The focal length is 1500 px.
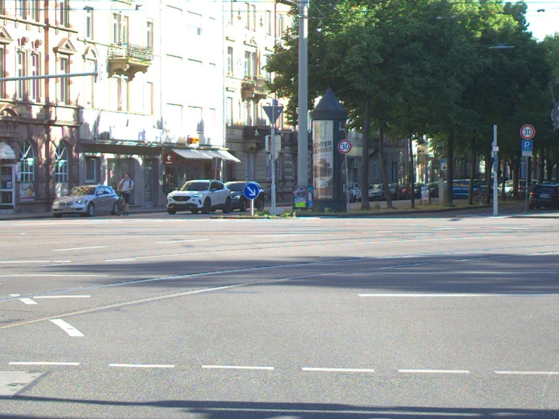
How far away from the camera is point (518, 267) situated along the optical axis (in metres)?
21.5

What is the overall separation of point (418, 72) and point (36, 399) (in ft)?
196

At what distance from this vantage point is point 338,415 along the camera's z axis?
357 inches

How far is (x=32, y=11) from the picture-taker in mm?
71180

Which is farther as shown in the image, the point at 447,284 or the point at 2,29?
the point at 2,29

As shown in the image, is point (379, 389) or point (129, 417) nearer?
point (129, 417)

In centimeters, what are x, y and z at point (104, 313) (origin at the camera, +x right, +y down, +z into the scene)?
(-173, 102, 1489)

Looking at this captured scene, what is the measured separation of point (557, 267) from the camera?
21.5m

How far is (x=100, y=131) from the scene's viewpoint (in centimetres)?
7759

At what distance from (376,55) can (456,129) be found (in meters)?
11.9

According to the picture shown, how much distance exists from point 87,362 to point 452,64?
59.1 meters

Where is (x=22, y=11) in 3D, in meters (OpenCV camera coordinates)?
(-11.92, -9.15, 69.79)

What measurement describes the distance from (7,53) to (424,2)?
19.2 meters

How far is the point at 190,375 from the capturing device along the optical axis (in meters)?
10.5

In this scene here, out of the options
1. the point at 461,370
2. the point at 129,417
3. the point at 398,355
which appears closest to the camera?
the point at 129,417

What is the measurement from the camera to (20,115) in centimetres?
6862

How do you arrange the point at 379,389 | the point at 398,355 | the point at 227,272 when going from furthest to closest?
1. the point at 227,272
2. the point at 398,355
3. the point at 379,389

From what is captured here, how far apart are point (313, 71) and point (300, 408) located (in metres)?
52.7

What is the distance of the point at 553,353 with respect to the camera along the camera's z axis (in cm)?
1217

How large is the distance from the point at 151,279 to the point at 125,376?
8439 millimetres

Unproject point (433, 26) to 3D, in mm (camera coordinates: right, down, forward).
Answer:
(7014, -8240, 68054)

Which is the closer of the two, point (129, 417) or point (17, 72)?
point (129, 417)

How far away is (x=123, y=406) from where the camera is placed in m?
9.09
